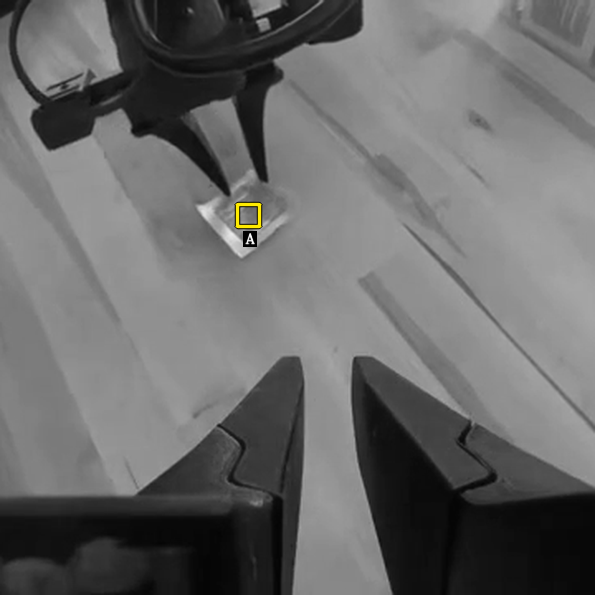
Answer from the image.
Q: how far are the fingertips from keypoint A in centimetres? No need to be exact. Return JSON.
{"estimate_cm": 25}
